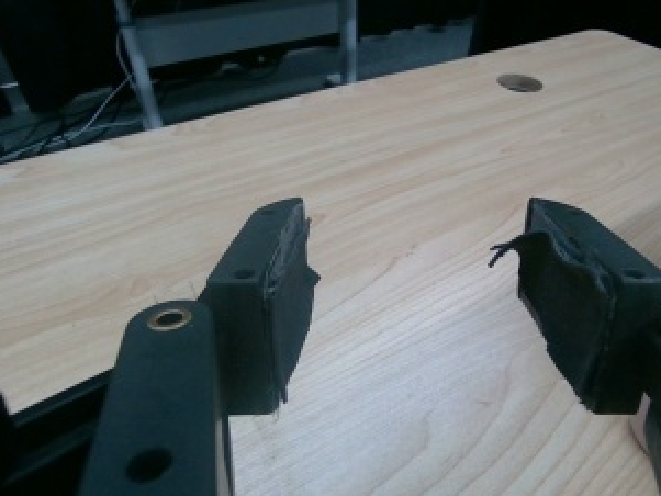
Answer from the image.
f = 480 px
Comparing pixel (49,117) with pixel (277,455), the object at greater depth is pixel (49,117).
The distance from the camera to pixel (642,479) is 0.19 m.
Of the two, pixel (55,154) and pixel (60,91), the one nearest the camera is pixel (55,154).
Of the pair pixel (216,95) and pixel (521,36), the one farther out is pixel (216,95).
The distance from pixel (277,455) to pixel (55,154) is 0.32 m.
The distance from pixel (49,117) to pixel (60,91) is 0.13 m.
